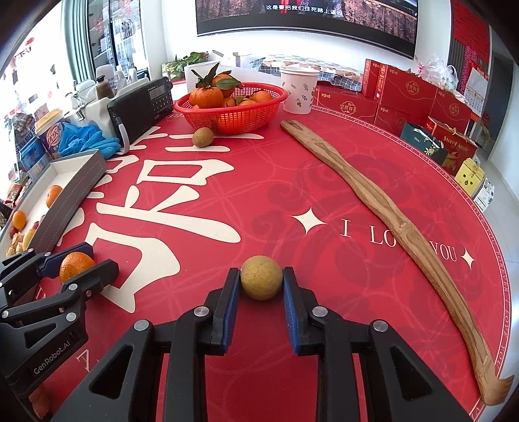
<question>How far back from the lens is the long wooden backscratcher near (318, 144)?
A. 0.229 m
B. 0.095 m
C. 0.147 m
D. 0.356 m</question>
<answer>A</answer>
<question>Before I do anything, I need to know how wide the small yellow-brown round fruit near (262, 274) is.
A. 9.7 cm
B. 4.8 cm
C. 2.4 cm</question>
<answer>C</answer>
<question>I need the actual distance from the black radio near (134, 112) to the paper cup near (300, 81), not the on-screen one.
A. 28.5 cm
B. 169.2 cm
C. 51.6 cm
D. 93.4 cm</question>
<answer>A</answer>
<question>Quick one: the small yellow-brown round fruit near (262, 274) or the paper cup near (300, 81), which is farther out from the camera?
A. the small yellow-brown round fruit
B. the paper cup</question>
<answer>B</answer>
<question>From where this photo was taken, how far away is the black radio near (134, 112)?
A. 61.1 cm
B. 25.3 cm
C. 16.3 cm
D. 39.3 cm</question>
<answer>B</answer>
